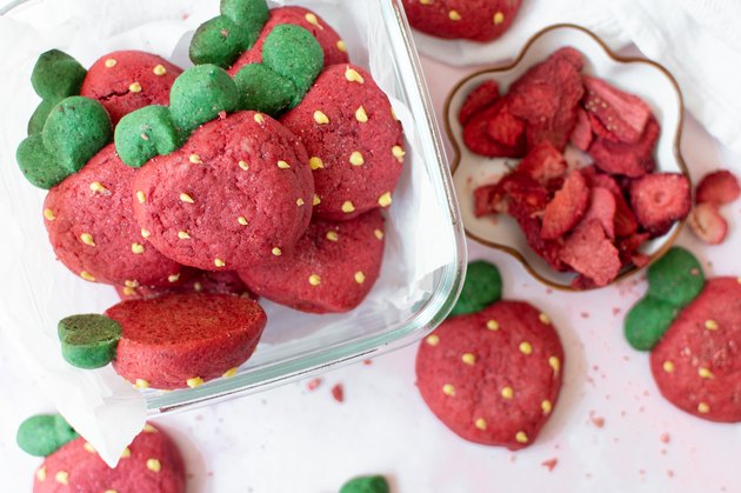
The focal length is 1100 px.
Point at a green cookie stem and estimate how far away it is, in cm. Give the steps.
Location: (88, 340)
Endpoints: (59, 339), (118, 341)
Size in the image = sqrt((118 - 59)^2 + (341 - 339)^2) = 59 px
Real size ≈ 1.8 cm
Depth = focal length * real size / size in the image = 1100 * 1.8 / 59 = 33.6 cm
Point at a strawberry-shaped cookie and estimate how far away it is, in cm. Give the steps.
Location: (167, 338)
Endpoints: (61, 345), (261, 333)
Size in the image = sqrt((261 - 61)^2 + (345 - 333)^2) = 200 px
Real size ≈ 6.3 cm
Depth = focal length * real size / size in the image = 1100 * 6.3 / 200 = 34.6 cm
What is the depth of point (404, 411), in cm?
43.5
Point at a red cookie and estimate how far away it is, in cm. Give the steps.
Location: (228, 194)
Endpoints: (139, 222), (308, 166)
Size in the image = sqrt((308 - 139)^2 + (222 - 166)^2) = 178 px
Real size ≈ 5.4 cm
Depth = focal length * real size / size in the image = 1100 * 5.4 / 178 = 33.4 cm
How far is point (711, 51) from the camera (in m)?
0.42
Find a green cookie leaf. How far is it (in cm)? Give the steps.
Location: (77, 131)
Endpoints: (59, 164), (93, 100)
Size in the image = sqrt((93 - 59)^2 + (164 - 100)^2) = 72 px
Real size ≈ 2.3 cm
Depth = focal length * real size / size in the image = 1100 * 2.3 / 72 = 35.1 cm
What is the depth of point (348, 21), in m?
0.40
